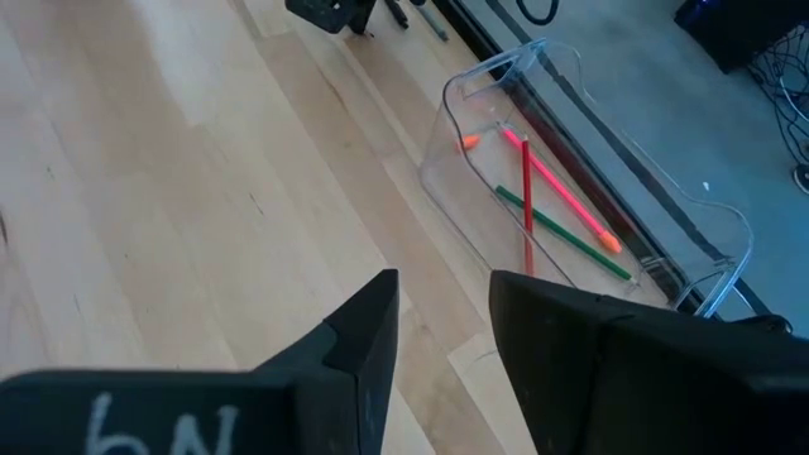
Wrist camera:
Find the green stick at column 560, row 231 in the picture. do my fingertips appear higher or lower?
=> Lower.
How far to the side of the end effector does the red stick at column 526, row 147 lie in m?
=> Right 0.119 meters.
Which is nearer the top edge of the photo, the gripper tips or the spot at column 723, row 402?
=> The gripper tips.
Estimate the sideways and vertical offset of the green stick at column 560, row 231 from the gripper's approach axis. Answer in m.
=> Right 0.145 meters and down 0.098 meters.
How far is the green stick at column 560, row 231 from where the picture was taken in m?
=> 0.418 meters.
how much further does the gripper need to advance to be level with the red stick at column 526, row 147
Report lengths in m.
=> 0.355 meters.
